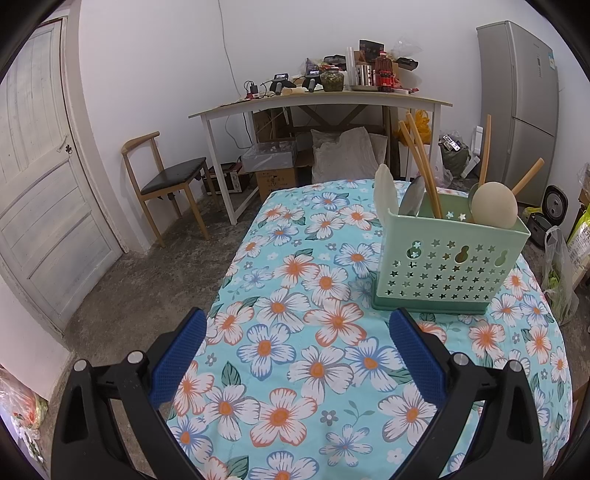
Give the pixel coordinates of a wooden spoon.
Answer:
[494,205]

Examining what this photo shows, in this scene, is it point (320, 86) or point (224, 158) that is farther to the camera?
point (224, 158)

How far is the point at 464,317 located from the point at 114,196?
155.1 cm

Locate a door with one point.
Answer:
(33, 177)

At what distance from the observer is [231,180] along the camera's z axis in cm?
165.6

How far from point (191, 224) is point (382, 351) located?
1.483 m

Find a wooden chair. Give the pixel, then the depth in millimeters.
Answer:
(166, 181), 1061 millimeters

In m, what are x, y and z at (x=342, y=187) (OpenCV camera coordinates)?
(0.102, -0.134, 0.475)

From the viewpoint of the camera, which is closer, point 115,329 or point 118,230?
point 115,329

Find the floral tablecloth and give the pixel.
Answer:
(313, 332)

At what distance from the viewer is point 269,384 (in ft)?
0.683

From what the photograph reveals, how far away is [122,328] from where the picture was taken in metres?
0.812

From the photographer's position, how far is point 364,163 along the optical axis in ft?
4.423

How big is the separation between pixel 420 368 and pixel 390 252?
16.0cm

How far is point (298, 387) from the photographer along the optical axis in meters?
0.203

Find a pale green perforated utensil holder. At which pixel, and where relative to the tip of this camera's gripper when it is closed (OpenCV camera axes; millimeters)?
(448, 262), offset (163, -20, 71)

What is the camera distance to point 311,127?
5.543ft

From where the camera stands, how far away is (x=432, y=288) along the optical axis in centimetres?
23.2

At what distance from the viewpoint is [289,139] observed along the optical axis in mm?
1341

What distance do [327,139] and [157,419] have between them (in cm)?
151.2

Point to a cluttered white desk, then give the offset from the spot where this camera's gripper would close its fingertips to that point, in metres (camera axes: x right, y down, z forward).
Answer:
(321, 100), offset (0.105, -0.628, 0.634)

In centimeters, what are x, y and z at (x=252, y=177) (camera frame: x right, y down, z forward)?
(-37.0, -61.5, 186.0)
